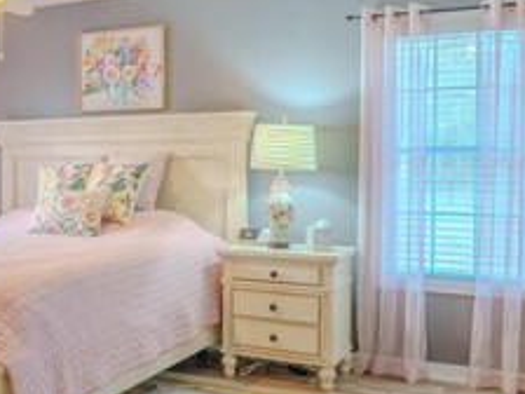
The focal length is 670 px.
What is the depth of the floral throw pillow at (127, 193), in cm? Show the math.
Edge pixels: (132, 163), (113, 223)
Physical span ≈ 37.2 cm
Apparent span = √((132 − 113)² + (223 − 163)²) = 63 px
Distance from the camera = focal length × physical span ÷ apparent span = 670 × 37.2 ÷ 63 = 395.6 cm
